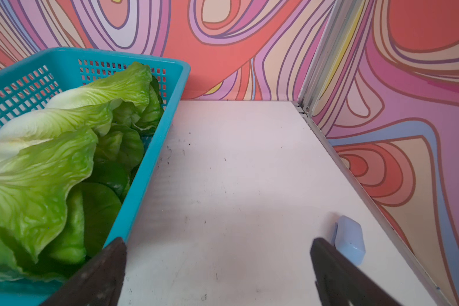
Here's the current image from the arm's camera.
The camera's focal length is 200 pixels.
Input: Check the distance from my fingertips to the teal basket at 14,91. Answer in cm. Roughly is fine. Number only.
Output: 38
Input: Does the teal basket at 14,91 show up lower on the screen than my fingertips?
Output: no
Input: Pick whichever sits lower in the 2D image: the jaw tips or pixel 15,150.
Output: the jaw tips
